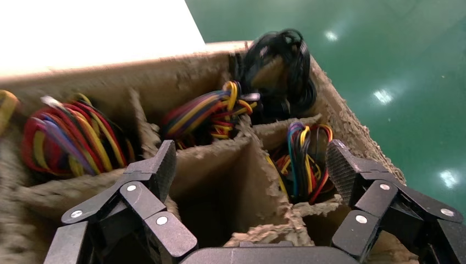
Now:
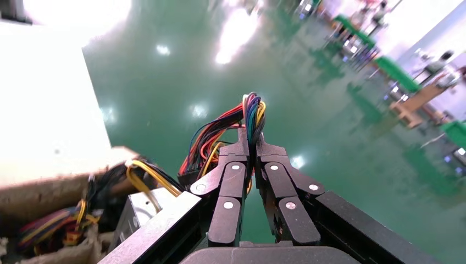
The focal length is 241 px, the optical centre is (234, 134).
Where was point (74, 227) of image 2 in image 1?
[224, 117]
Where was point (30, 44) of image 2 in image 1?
out of view
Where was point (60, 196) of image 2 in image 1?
[198, 80]
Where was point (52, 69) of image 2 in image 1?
out of view
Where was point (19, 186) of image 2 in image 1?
[156, 62]
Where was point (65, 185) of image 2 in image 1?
[203, 65]
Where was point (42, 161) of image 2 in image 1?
[168, 44]
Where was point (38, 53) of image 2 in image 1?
out of view
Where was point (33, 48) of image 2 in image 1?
out of view
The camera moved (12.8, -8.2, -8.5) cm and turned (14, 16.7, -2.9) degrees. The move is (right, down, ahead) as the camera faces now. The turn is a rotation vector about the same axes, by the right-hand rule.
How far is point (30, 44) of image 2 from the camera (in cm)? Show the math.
Match in image 1: out of view, so can't triangulate
Depth by eye ≈ 73.6 cm
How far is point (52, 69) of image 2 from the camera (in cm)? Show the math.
Match in image 1: out of view, so can't triangulate
Depth by eye ≈ 72.2 cm
